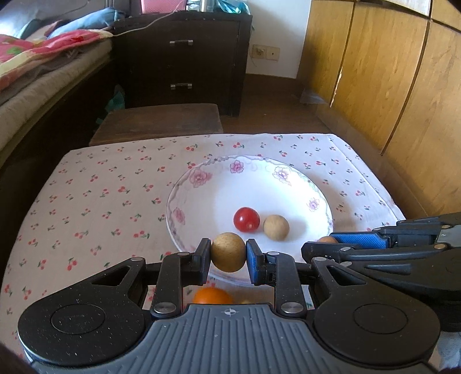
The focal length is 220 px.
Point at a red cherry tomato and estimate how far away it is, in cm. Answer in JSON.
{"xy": [246, 219], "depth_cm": 22.3}
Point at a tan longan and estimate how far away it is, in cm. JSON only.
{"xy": [276, 227], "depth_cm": 21.8}
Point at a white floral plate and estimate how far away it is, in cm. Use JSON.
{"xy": [202, 198], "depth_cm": 25.9}
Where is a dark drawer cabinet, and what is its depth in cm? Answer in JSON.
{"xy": [181, 63], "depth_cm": 74.1}
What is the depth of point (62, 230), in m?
0.21
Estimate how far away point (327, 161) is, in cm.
35.2
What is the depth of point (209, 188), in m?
0.27
